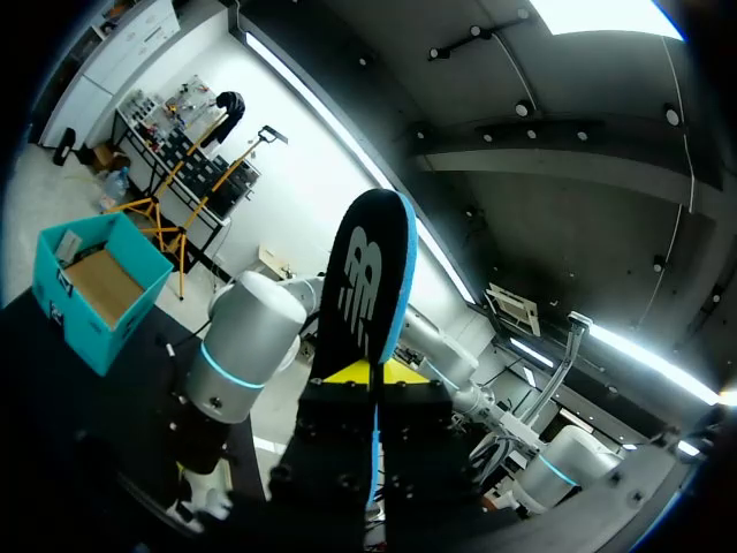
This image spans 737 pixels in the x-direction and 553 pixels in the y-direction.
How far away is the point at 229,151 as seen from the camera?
2499 millimetres

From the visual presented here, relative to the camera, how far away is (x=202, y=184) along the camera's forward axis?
2165 mm

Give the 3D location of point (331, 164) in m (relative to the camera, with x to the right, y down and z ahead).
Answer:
(-0.608, -1.522, 3.188)

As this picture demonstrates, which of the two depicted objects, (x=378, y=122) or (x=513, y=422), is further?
(x=378, y=122)

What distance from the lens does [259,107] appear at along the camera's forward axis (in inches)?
98.12

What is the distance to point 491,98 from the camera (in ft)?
6.089

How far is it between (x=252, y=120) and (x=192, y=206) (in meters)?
1.414

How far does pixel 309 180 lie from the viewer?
10.198ft

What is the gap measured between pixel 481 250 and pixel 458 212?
105.6 centimetres

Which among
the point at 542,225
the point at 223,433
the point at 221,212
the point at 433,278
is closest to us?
the point at 223,433

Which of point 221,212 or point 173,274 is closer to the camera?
point 173,274

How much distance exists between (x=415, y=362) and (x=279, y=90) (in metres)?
5.221

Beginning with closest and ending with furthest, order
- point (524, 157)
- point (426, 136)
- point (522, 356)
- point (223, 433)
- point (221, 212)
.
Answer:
1. point (223, 433)
2. point (524, 157)
3. point (221, 212)
4. point (426, 136)
5. point (522, 356)

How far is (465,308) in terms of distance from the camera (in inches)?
207.52

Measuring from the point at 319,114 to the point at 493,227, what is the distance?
3.446 meters

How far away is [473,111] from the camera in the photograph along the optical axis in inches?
86.37

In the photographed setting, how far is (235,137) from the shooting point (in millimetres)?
2475

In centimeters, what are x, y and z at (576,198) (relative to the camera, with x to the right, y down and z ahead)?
(233.9, -83.6, 197.9)

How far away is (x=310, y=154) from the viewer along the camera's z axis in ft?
9.885

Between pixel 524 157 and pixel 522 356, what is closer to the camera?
pixel 524 157

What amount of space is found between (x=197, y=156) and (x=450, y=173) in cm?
365.1

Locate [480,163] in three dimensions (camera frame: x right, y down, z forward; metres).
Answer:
(1.215, -1.228, 2.376)

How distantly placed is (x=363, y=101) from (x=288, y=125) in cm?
109.3
